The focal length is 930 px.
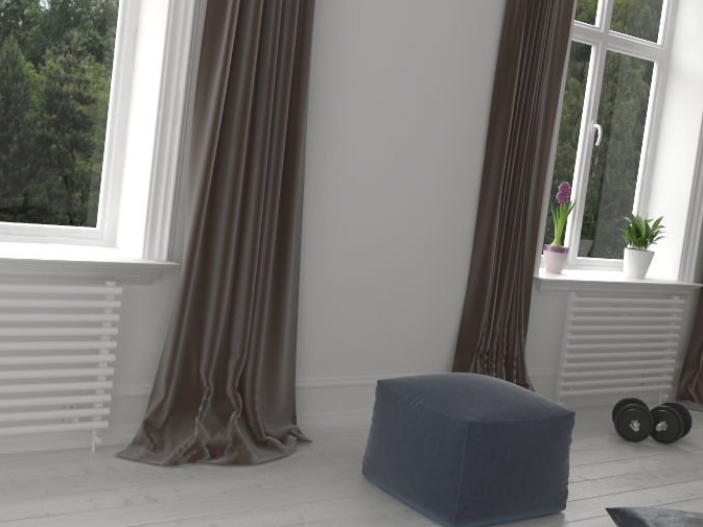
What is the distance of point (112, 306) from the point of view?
127 inches

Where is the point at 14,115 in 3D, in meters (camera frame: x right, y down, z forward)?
(-1.22, -0.54, 3.40)

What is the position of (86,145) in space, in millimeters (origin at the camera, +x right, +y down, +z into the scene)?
(-1009, -450, 3561)

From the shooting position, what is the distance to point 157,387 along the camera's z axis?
340 centimetres

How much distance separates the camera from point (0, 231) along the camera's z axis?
342 centimetres

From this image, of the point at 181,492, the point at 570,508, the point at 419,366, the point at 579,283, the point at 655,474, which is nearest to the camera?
the point at 181,492

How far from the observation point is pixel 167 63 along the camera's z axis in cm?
334

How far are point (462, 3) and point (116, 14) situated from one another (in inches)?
57.5

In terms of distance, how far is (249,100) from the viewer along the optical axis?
332 cm

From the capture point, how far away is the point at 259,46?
340 cm

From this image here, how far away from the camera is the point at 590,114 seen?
5001mm

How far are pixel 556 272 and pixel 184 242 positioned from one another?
218 cm

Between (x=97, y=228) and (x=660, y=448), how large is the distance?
265 cm

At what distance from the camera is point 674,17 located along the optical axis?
525cm

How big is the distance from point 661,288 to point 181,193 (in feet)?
9.27

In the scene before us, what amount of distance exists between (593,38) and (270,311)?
8.30ft

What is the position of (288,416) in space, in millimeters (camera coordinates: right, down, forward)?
(-248, 610, 3723)

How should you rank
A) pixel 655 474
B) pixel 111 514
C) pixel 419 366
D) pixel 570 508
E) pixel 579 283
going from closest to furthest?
pixel 111 514
pixel 570 508
pixel 655 474
pixel 419 366
pixel 579 283

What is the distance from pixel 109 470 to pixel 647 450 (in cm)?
236

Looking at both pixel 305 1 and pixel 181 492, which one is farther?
pixel 305 1

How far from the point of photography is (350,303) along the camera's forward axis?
3.92 meters

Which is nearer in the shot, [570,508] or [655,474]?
[570,508]

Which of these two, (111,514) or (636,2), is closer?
(111,514)
